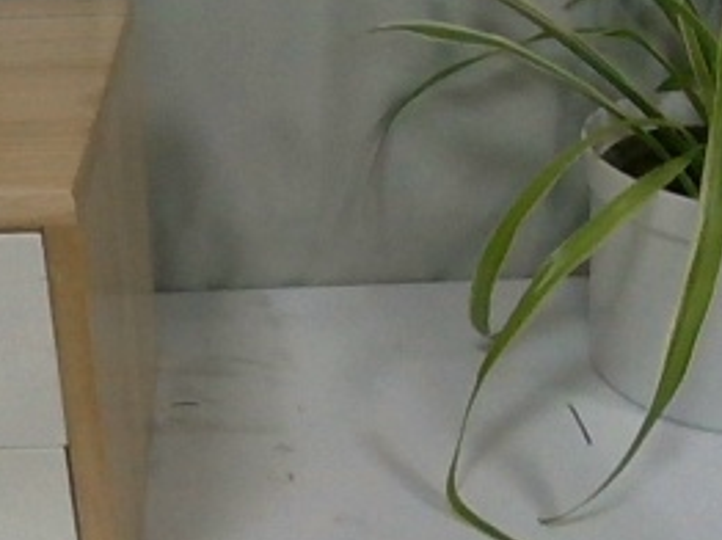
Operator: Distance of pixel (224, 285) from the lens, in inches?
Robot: ~28.6 in.
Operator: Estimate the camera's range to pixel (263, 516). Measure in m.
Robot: ~0.520 m.
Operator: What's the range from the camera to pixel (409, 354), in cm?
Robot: ~66.4 cm.
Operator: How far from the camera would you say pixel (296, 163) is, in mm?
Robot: ~682 mm.
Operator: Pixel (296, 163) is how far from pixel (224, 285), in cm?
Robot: ~10.0 cm.
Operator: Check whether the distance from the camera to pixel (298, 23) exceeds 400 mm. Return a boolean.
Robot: True
